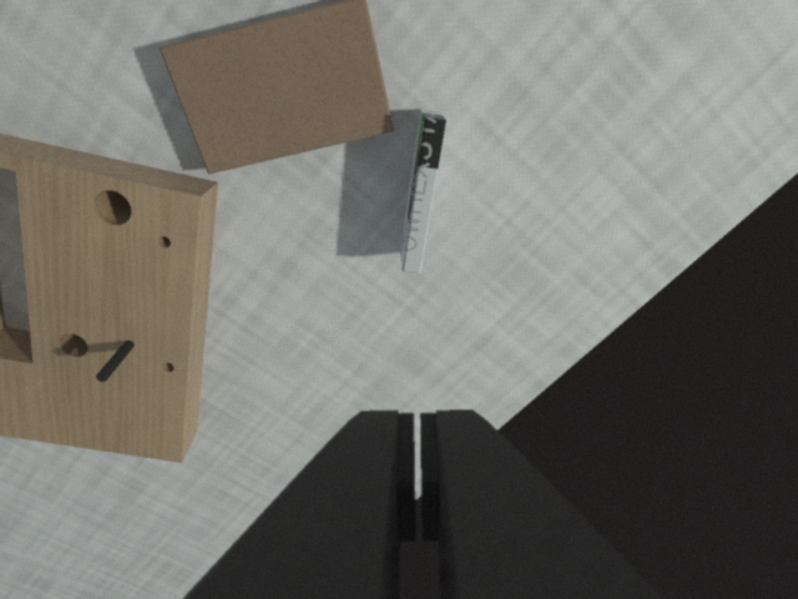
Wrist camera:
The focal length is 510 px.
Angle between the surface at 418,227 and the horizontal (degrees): 0 degrees
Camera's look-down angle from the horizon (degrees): 63 degrees
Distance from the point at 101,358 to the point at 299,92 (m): 0.15 meters
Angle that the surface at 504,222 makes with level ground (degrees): 0 degrees
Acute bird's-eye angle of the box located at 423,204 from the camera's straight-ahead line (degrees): 11 degrees
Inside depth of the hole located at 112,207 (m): 0.02 meters
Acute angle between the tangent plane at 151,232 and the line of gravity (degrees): 89 degrees
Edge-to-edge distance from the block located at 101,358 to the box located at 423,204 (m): 0.08 meters
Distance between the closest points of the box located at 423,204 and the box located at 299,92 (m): 0.01 meters
